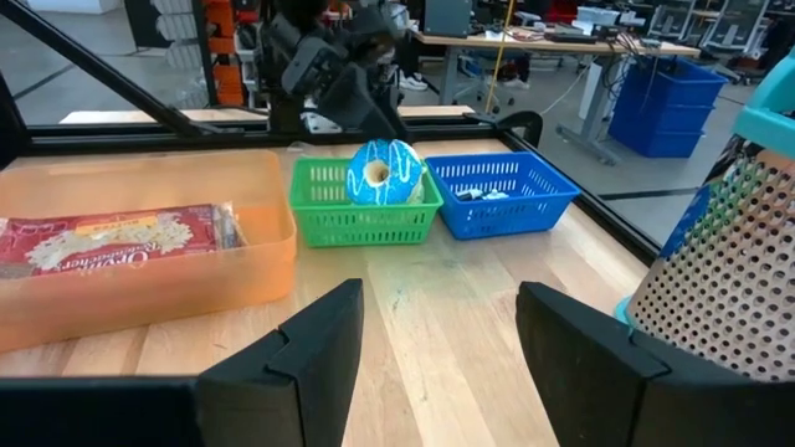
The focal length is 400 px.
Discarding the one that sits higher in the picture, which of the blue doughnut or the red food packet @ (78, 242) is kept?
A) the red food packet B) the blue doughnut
A)
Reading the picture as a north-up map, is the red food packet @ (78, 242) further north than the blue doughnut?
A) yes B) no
B)
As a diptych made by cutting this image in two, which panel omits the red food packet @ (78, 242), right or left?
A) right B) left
A)
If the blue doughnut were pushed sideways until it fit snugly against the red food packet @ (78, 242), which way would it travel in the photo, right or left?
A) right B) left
B)
